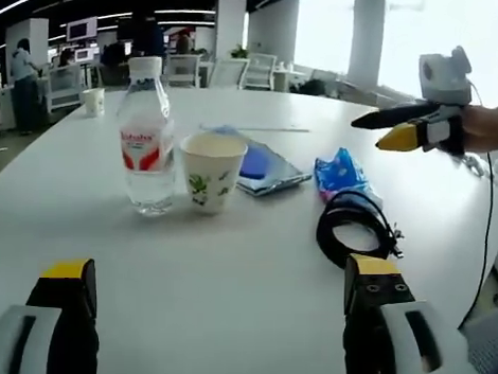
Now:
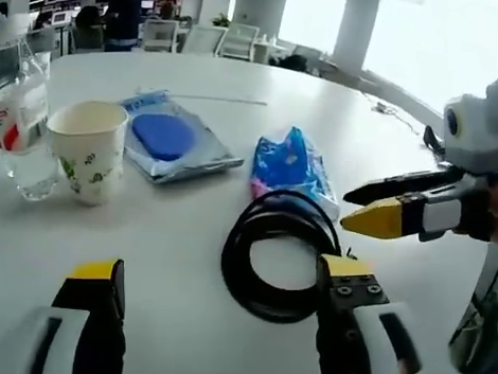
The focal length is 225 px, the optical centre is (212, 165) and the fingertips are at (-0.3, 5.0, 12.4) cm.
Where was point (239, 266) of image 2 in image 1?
[331, 241]
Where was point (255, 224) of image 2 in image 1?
[332, 216]
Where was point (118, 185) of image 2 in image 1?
[229, 198]
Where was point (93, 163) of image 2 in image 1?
[225, 179]
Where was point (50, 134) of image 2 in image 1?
[186, 157]
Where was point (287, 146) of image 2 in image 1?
[336, 163]
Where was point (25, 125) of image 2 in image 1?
[165, 149]
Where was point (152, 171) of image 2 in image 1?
[251, 186]
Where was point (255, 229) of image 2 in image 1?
[333, 220]
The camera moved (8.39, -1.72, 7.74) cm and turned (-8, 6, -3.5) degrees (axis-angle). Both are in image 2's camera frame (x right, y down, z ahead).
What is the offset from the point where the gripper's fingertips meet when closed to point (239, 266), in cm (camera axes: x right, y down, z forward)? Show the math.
In image 1: (331, 241)
Lens distortion: too large to triangulate
Depth by eye ≈ 15.9 cm
Right of the camera ≈ 2.1 cm
Down from the camera ≈ 7.7 cm
From the fingertips = (right, down, depth) − fingertips = (2.1, 7.7, 15.9) − (-0.3, 5.0, 12.4) = (2.4, 2.7, 3.5) cm
Between the fingers? no
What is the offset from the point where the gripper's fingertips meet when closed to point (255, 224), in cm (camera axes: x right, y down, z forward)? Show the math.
In image 1: (332, 216)
Lens distortion: too large to triangulate
Depth by eye ≈ 19.7 cm
Right of the camera ≈ 4.0 cm
Down from the camera ≈ 5.3 cm
From the fingertips = (right, down, depth) − fingertips = (4.0, 5.3, 19.7) − (-0.3, 5.0, 12.4) = (4.3, 0.3, 7.3) cm
Between the fingers? no
